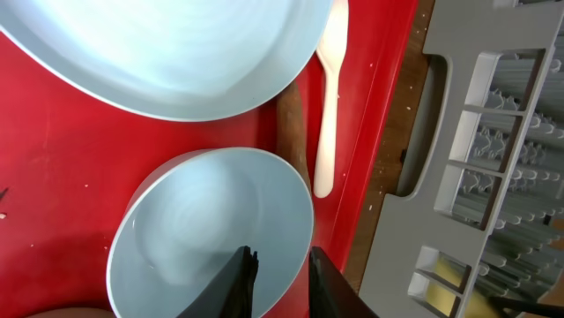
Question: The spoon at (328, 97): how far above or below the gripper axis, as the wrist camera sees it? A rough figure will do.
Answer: Up 0.02 m.

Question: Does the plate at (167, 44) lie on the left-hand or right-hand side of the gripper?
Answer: Left.

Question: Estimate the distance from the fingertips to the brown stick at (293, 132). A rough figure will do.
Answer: About 0.12 m.

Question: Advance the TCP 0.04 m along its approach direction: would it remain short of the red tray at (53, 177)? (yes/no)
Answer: Yes.

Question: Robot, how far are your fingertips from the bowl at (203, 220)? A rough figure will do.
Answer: About 0.11 m.

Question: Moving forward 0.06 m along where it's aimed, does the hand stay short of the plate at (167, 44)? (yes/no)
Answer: Yes.

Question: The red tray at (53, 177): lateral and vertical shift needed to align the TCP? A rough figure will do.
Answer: Left 0.12 m; up 0.00 m.

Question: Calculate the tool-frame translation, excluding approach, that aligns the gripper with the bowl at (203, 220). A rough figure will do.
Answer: Left 0.05 m; down 0.05 m.

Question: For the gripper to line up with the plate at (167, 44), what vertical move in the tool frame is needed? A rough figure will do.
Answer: Up 0.06 m.

